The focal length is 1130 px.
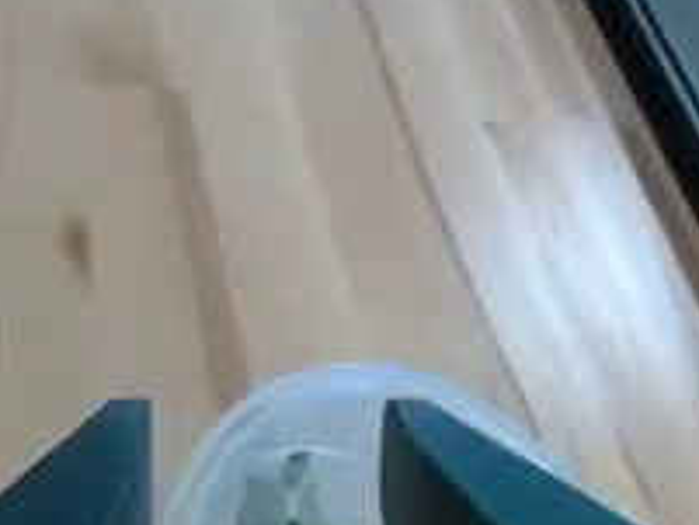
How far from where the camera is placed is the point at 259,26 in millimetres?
431

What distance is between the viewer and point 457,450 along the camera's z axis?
0.095m

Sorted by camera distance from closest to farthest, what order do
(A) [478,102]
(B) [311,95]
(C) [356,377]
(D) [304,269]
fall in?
(C) [356,377]
(D) [304,269]
(B) [311,95]
(A) [478,102]

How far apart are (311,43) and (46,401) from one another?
202 millimetres

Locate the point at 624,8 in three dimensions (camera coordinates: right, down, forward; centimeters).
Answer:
(12.5, -11.8, 55.1)

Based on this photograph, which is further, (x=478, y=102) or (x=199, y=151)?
(x=478, y=102)

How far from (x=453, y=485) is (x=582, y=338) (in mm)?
337

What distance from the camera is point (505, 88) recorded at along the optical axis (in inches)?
19.17

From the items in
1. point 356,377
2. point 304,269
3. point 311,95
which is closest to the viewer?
point 356,377

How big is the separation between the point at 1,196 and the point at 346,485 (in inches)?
5.64

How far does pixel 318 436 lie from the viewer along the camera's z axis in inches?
9.41

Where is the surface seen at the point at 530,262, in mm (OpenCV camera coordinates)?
(64, 0, 428)

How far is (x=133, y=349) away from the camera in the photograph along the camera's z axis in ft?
1.040

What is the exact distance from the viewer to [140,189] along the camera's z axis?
0.353 m

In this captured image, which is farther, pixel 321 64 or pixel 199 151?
pixel 321 64

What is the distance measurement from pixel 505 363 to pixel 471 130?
10.8cm

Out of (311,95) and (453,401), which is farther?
(311,95)

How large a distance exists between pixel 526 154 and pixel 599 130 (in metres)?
0.052

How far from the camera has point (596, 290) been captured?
1.431ft

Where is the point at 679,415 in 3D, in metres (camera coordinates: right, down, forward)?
(0.114, 0.054, 0.417)

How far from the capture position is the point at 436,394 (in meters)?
0.246

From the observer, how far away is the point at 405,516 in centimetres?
9.9
